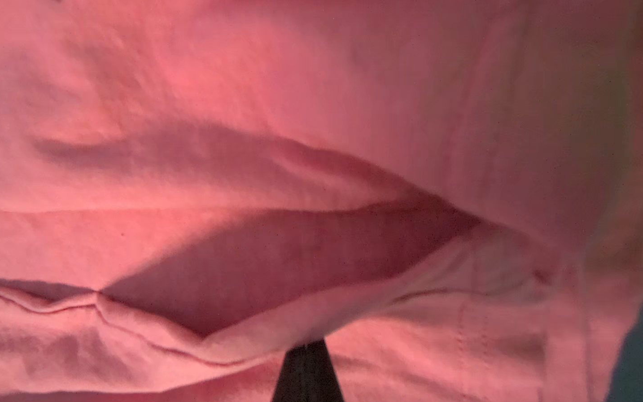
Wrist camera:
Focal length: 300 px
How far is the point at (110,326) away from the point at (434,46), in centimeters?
approx. 14.7 centimeters
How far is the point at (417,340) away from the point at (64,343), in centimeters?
approx. 14.9 centimeters
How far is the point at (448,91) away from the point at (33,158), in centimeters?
approx. 12.8 centimeters
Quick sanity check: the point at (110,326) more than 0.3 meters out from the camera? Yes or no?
no
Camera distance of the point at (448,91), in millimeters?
approx. 73 millimeters
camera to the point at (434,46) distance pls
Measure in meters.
approx. 0.070 meters
